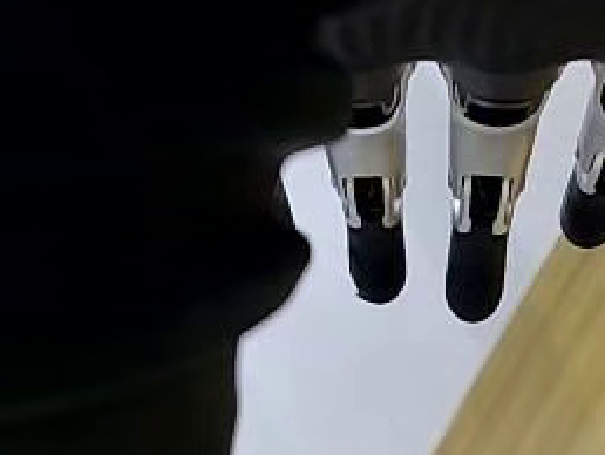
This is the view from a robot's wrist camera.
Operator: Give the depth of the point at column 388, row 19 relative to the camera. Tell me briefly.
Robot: That's 6.4 centimetres.
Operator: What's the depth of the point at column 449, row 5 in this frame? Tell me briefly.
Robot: It's about 6.4 centimetres away.
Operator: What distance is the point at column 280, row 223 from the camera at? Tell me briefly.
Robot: 6.4 centimetres.
